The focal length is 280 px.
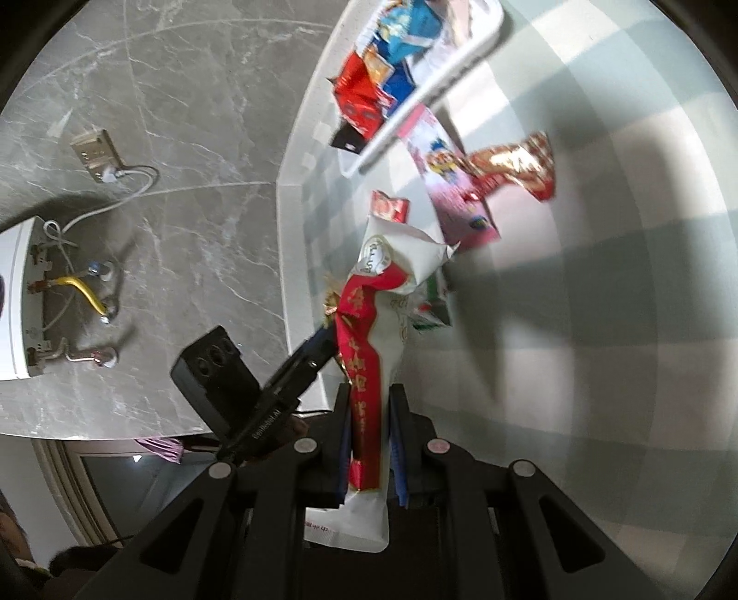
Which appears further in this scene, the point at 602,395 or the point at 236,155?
the point at 236,155

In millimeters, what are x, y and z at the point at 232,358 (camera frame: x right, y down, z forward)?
(-137, 41, 255)

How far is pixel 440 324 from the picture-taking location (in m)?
0.221

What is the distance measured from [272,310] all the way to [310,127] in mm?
404

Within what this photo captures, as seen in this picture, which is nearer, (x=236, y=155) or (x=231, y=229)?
(x=236, y=155)

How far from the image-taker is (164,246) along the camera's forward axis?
511 mm

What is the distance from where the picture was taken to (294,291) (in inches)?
24.31

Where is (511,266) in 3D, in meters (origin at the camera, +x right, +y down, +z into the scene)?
(0.090, -0.033, 0.161)

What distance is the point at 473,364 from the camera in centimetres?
20.2

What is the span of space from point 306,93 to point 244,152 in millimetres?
204

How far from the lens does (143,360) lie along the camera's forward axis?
1.551 ft

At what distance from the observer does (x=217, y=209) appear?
572 millimetres

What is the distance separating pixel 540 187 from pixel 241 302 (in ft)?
1.991

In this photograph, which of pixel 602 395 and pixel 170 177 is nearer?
pixel 602 395

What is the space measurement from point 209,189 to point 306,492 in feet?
2.374

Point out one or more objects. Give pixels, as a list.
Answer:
- red ribbon band (369, 351)

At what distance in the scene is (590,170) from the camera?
0.098 metres

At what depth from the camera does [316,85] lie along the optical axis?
0.325 m
